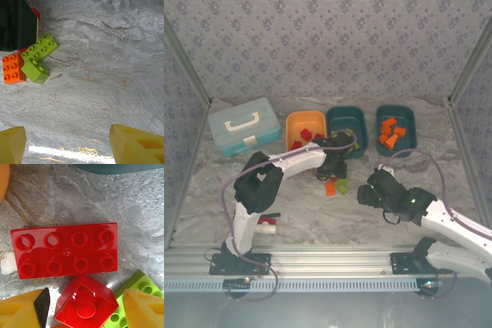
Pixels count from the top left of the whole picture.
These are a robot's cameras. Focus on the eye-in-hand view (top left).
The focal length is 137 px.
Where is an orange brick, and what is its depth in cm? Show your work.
Position in the image: (13, 68)
Opposite edges: (11, 54), (15, 83)
Size in the image = √((15 - 11)² + (83 - 54)²) = 29 px
Physical size ≈ 4.9 cm
Depth = focal length · physical size / size in the image = 137 · 4.9 / 29 = 23.1 cm
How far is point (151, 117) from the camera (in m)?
0.18
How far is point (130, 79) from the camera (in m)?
0.19
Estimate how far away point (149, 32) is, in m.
0.19
